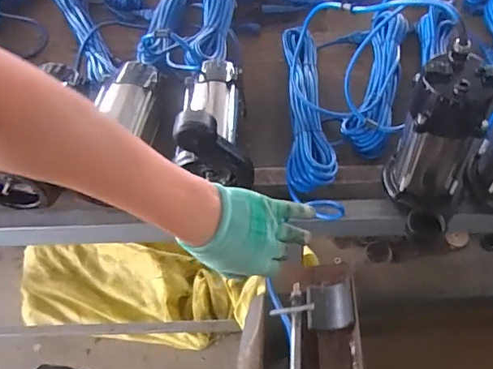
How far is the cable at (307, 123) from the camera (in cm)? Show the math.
Edges: (303, 25), (307, 194)
Actual size ≈ 28.2 cm
Apparent size = √((307 - 303)² + (194 - 25)²) = 169 px
Focal length ≈ 450 px
Depth = focal length · actual size / apparent size = 450 · 28.2 / 169 = 75.1 cm
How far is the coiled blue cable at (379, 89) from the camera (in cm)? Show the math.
Edges: (387, 10), (364, 157)
Actual size ≈ 26.3 cm
Apparent size = √((387 - 364)² + (157 - 10)²) = 149 px
Depth = focal length · actual size / apparent size = 450 · 26.3 / 149 = 79.4 cm
